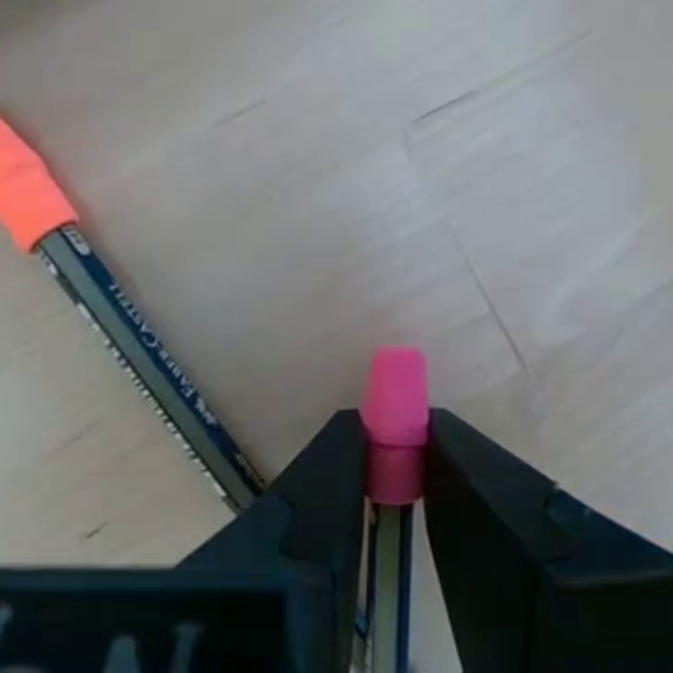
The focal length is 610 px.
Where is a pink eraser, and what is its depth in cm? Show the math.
Location: (397, 412)
Edges: (394, 346), (394, 503)
Apparent size = 503 − 346 = 157 px
True size ≈ 2.6 cm
Distance from the camera = focal length × true size ÷ apparent size = 610 × 2.6 ÷ 157 = 10.1 cm
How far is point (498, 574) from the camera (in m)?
0.069
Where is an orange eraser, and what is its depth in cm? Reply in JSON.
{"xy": [0, 167], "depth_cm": 9.7}
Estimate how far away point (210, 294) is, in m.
0.107
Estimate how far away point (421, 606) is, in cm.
11.5
